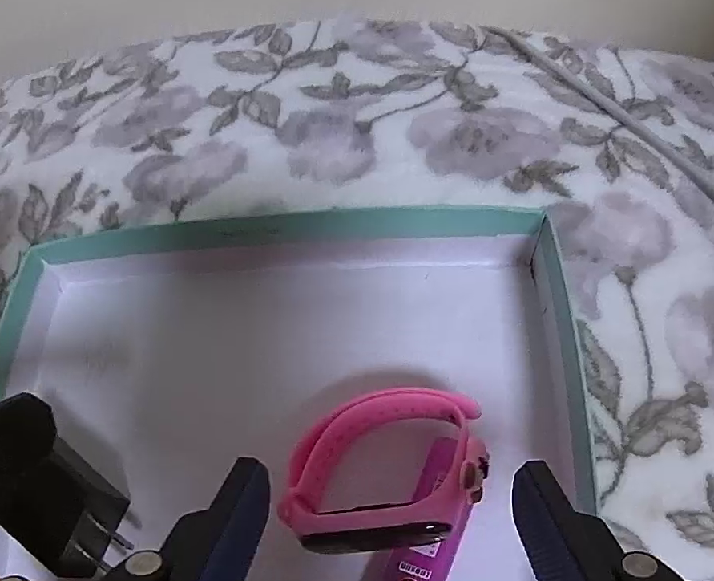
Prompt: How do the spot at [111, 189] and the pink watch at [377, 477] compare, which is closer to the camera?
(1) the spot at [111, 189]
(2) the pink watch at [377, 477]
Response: 2

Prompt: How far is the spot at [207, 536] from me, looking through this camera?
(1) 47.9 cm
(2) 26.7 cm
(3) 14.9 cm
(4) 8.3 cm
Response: 4

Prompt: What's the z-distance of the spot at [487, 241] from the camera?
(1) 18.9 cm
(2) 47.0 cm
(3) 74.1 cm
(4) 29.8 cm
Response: 1

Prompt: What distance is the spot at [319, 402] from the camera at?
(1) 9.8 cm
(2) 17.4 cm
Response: 2

